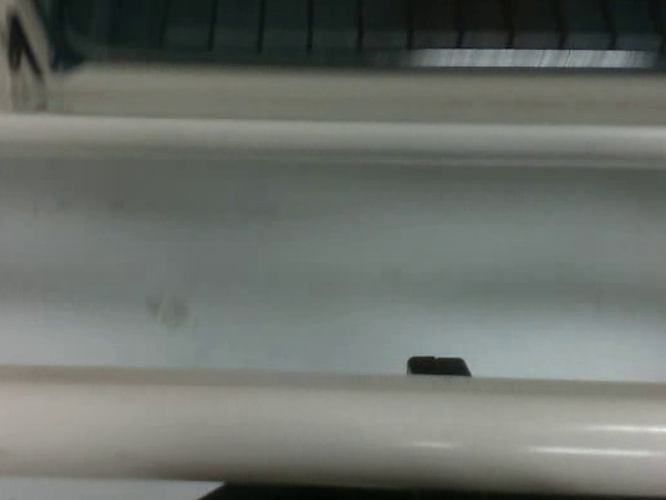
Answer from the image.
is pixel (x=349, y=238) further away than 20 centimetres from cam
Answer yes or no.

Yes.

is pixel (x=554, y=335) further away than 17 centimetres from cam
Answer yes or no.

Yes.

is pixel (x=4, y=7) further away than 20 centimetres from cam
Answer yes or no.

Yes.

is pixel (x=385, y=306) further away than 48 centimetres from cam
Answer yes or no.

No.

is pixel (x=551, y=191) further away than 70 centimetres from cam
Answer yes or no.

No.

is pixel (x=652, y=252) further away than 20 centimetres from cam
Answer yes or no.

Yes.

